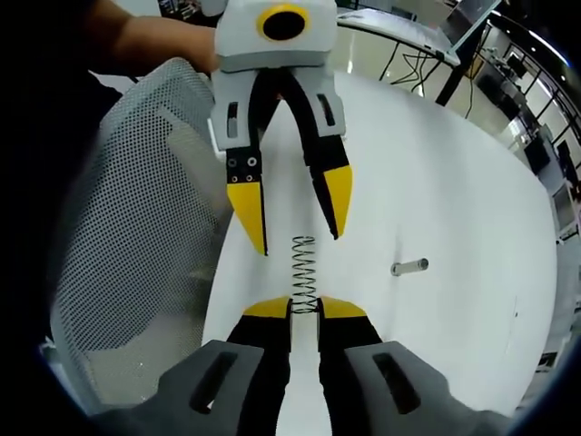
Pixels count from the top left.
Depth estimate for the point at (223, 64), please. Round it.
About 9 cm.

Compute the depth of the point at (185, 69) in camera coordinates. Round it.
13 cm from the camera.

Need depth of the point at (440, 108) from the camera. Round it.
It's about 32 cm away.

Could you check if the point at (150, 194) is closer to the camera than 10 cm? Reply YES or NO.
NO

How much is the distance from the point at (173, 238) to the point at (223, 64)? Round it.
The distance is about 20 cm.

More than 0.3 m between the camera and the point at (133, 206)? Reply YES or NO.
NO

